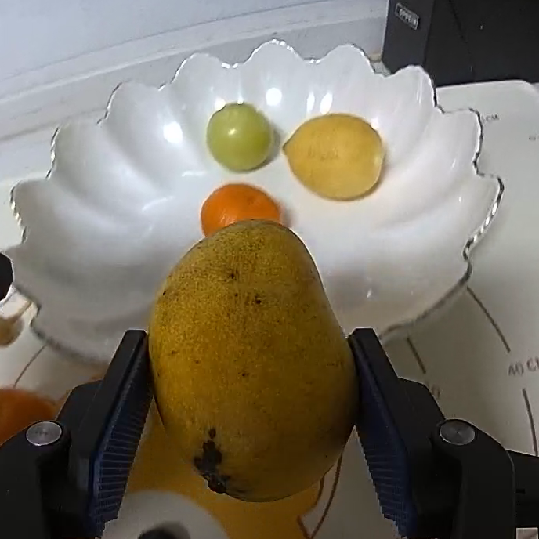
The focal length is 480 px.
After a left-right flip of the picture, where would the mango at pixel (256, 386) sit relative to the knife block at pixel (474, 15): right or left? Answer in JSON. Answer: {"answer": "right"}
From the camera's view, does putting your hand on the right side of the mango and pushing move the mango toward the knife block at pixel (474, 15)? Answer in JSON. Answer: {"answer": "no"}
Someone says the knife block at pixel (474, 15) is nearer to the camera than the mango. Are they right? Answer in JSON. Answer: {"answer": "no"}
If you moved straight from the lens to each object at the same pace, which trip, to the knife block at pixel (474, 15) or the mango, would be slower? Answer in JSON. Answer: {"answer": "the knife block"}
